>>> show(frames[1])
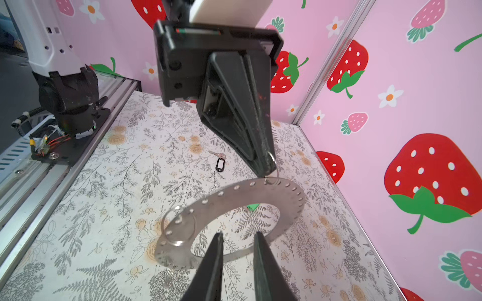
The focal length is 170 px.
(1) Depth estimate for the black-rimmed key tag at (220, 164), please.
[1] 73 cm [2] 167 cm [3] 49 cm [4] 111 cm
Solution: 3
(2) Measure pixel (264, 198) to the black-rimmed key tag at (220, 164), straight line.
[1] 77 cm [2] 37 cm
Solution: 2
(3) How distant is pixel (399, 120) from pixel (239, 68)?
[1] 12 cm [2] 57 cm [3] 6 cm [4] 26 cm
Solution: 2
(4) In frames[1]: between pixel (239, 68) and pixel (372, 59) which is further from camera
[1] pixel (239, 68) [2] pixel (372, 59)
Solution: 2
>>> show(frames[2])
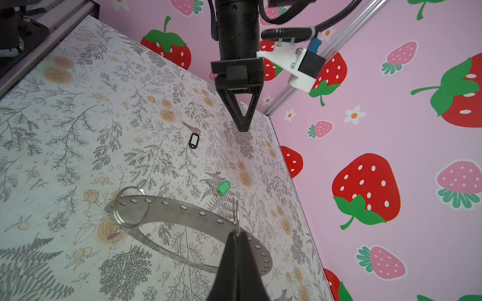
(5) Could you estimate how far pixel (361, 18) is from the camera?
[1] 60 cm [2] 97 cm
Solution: 1
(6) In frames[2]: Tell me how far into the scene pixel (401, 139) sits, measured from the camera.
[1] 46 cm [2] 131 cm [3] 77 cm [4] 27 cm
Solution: 1
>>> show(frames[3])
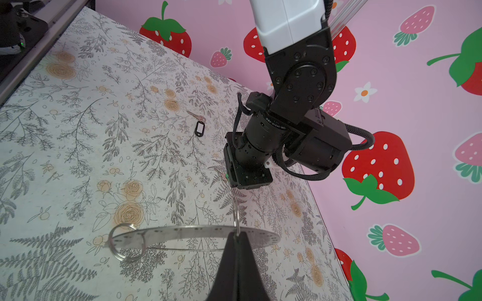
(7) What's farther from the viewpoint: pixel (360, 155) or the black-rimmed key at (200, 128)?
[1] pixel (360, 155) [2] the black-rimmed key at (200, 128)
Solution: 1
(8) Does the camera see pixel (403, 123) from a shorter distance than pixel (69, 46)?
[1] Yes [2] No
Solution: 2
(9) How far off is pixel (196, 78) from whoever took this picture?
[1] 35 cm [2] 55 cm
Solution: 2
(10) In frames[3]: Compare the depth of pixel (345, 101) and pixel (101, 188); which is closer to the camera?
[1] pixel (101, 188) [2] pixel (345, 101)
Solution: 1
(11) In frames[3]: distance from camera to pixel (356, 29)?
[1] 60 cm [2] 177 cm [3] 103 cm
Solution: 1
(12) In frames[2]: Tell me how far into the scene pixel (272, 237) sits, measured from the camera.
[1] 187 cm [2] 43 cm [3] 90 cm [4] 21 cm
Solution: 2
